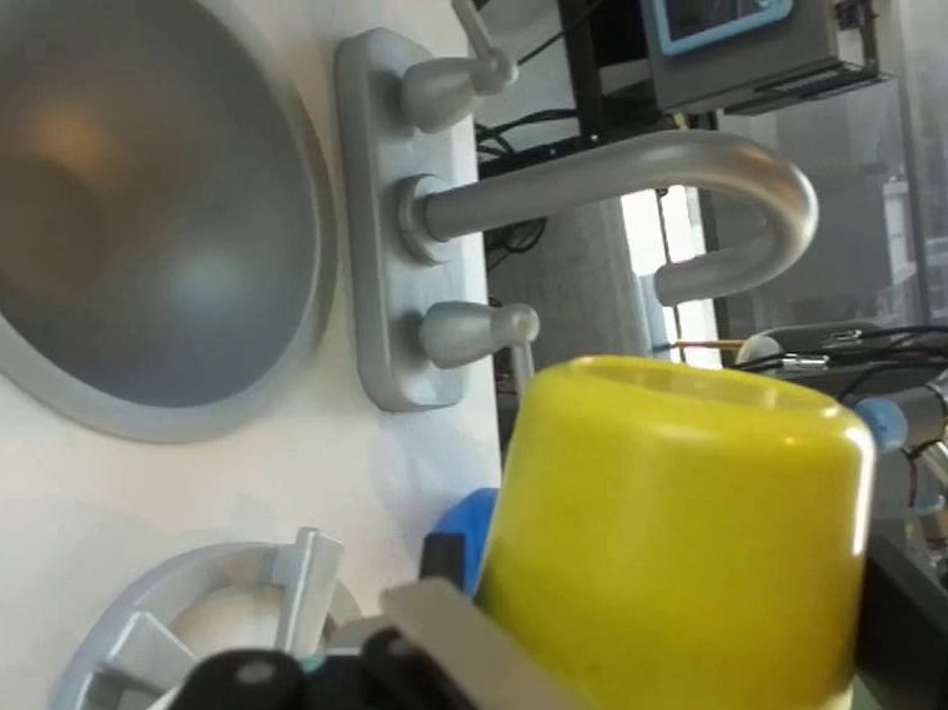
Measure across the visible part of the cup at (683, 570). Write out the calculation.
True span: about 5.5 cm
Endpoints: (484, 550), (860, 589)
Span in pixels = sqrt((860 - 484)^2 + (589 - 550)^2) = 378 px
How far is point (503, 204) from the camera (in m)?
0.356
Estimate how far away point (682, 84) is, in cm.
152.9
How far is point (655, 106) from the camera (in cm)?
159.4
